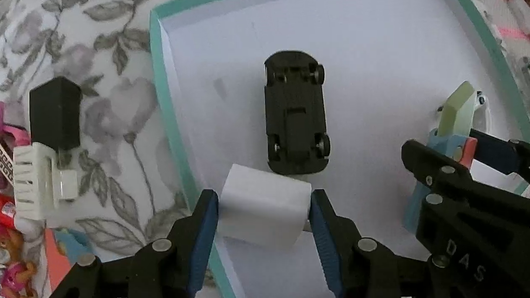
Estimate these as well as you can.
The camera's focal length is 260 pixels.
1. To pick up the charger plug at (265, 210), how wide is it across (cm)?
3.9 cm
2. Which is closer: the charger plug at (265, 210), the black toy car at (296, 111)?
The charger plug
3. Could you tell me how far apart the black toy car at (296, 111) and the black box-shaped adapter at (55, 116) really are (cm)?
16.6 cm
